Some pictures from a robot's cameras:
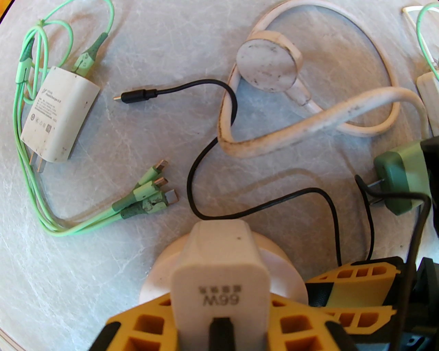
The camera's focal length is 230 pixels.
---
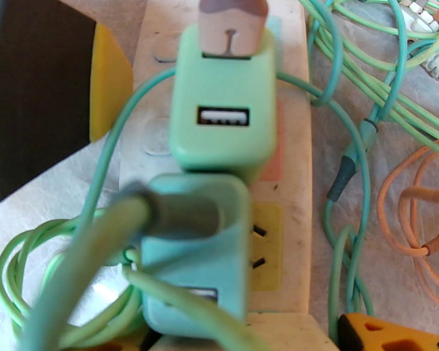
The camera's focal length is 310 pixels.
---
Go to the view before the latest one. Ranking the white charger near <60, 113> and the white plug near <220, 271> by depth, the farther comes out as the white charger.
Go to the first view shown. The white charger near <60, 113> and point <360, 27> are 232mm apart.
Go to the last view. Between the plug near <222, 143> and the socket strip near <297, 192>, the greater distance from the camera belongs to the socket strip.
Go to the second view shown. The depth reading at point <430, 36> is 125mm.
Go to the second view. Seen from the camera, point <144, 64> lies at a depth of 130mm.
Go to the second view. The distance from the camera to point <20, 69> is 63mm.
